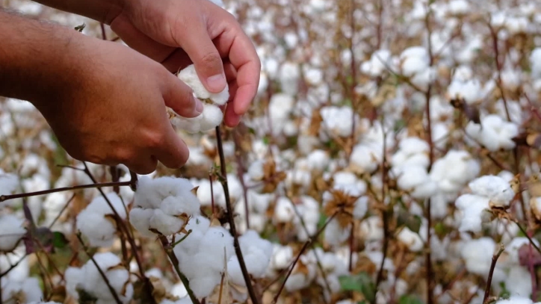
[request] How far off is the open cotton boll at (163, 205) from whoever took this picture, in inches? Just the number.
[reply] 31.9
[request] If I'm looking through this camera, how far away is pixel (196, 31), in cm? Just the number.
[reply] 88.6
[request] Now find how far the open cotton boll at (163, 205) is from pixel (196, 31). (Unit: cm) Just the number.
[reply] 18.3
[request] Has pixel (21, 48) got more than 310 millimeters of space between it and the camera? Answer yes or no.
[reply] Yes.
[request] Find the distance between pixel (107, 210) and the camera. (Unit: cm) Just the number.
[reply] 99.6
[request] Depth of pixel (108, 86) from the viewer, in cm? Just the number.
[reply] 72.9
